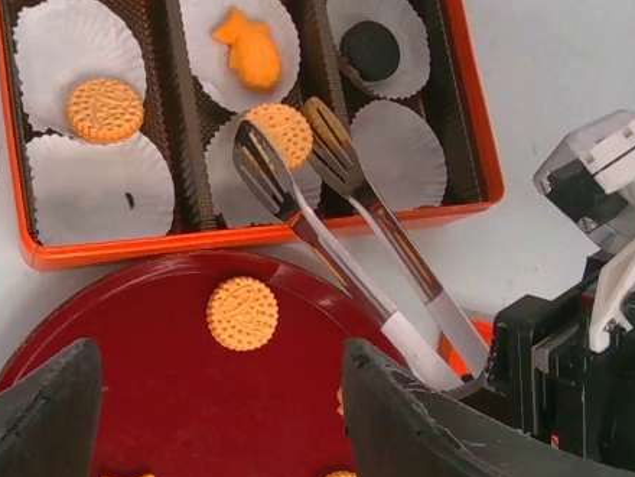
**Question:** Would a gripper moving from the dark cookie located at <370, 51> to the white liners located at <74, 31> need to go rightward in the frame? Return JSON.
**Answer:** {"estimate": "no"}

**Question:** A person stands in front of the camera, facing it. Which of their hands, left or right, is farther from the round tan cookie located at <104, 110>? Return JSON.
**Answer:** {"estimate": "left"}

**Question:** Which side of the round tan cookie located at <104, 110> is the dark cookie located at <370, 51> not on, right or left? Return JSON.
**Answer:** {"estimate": "left"}

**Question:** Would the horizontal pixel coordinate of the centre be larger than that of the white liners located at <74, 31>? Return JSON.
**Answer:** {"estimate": "yes"}

